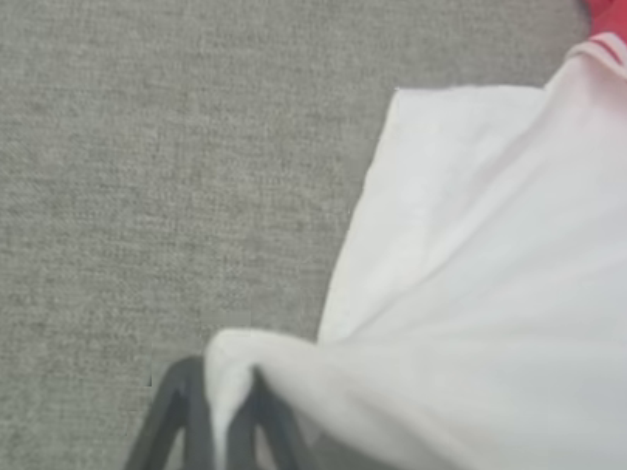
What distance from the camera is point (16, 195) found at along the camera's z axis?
0.159 metres

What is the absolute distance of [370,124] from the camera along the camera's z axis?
18.6 centimetres

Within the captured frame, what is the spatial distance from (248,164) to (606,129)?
0.287ft

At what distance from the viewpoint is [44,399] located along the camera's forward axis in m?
0.133

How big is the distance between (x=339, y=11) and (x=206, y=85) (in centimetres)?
4.9

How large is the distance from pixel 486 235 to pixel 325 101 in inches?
2.08

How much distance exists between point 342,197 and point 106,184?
52 millimetres

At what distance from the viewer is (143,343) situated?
5.62 inches

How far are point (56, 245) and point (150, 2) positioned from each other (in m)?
0.084

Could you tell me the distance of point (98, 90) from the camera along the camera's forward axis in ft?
0.596

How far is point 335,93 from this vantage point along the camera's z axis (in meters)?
0.191

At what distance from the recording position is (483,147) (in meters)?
0.183

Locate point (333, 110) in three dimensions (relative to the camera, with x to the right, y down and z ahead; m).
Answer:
(0.004, -0.029, 0.187)

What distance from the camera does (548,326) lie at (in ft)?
0.490

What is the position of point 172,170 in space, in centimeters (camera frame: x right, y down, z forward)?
(-3.2, -1.4, 16.9)

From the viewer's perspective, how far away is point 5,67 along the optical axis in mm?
183

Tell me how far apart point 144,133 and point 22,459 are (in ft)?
0.263

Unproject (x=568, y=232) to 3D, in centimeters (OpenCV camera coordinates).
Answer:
(5.4, 0.0, 16.7)

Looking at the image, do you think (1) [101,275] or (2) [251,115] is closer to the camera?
(1) [101,275]
